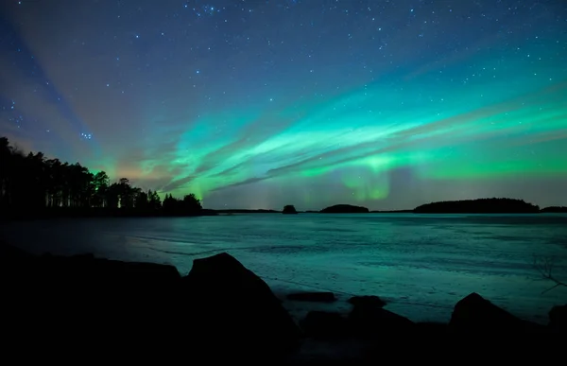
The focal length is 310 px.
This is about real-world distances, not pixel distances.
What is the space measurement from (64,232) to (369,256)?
41.9 metres

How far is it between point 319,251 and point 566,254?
18.8 metres

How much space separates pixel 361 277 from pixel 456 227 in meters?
58.5

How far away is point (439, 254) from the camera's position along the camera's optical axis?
928 inches

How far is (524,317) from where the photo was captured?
9.00 meters

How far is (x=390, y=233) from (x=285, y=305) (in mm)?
42669

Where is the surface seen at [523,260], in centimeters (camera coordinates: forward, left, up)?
(2042, -1596, -516)

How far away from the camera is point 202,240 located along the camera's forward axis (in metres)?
35.7

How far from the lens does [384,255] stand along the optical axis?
2295 cm

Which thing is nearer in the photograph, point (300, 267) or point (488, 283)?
point (488, 283)

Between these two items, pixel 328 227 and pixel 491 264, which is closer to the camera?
pixel 491 264

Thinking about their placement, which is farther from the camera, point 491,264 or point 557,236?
point 557,236

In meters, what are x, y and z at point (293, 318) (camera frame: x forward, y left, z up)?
(8.32, -0.27, -3.67)

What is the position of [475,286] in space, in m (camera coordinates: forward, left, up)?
(13.08, -8.20, -4.39)

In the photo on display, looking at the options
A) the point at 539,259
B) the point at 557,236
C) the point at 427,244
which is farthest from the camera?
the point at 557,236

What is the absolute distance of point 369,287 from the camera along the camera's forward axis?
12992 mm

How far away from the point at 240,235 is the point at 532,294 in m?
36.5

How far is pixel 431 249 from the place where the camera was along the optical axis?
27375 mm

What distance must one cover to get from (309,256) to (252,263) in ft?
15.9

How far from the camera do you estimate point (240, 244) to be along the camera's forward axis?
106 feet

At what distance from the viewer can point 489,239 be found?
116 ft

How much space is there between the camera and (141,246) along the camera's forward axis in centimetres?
2886

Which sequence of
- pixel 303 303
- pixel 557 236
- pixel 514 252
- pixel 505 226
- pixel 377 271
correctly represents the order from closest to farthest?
1. pixel 303 303
2. pixel 377 271
3. pixel 514 252
4. pixel 557 236
5. pixel 505 226
